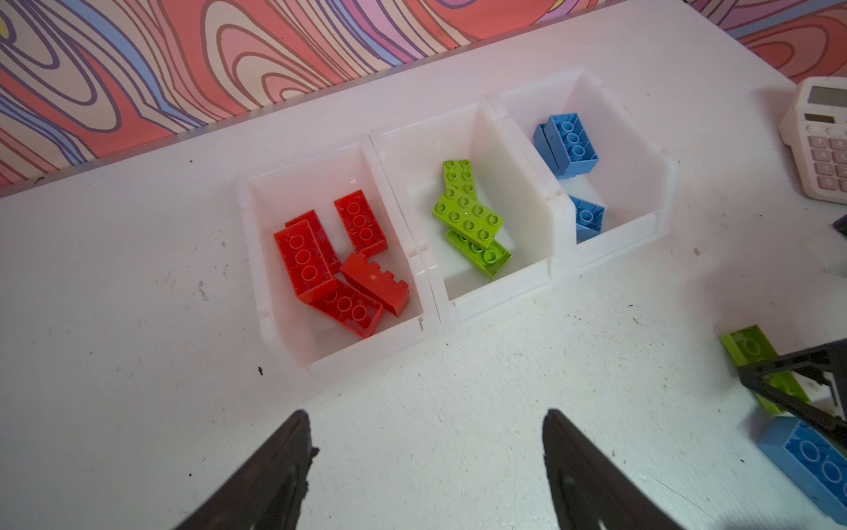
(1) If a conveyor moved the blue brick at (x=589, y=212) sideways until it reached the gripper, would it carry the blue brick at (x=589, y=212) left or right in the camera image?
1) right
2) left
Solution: 2
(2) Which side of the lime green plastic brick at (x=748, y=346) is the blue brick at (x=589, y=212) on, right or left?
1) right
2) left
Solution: 2
